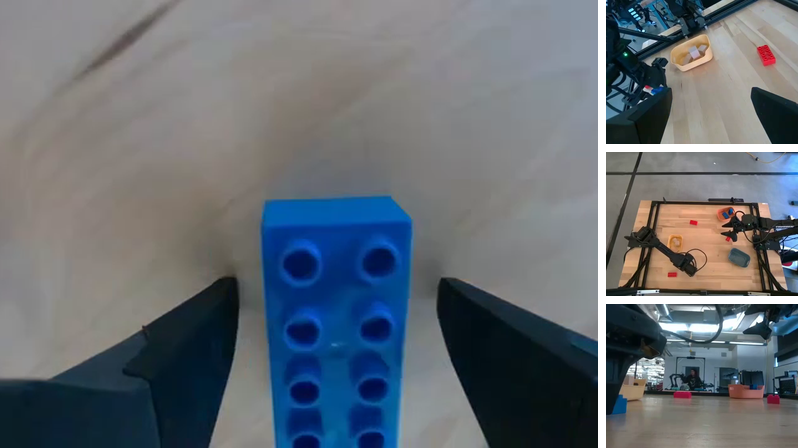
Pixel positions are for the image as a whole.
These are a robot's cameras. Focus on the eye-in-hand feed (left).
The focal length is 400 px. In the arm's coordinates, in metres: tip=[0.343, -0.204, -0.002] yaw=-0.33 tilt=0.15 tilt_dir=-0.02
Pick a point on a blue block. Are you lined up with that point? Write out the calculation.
Blue block: at (337, 326)
Where the gripper would land: (333, 297)
Offset right in the picture ~ -0.004 m
Offset up in the picture ~ 0.002 m
Picture right, in the arm's axes = (cos(yaw), sin(yaw)) = (cos(-0.33), sin(-0.33)) = (0.946, -0.324)
Picture up, in the arm's axes = (-sin(yaw), cos(yaw)) = (0.324, 0.946)
Move = offset right * picture right + offset up * picture up = -0.004 * (0.946, -0.324) + 0.002 * (0.324, 0.946) = (-0.003, 0.003) m
New position = tip + move = (0.343, -0.204) + (-0.003, 0.003) = (0.340, -0.201) m
Length of the move = sqrt((-0.003)**2 + 0.003**2) = 0.004 m
Lined up (within 0.02 m)? 0.004 < 0.02, so yes
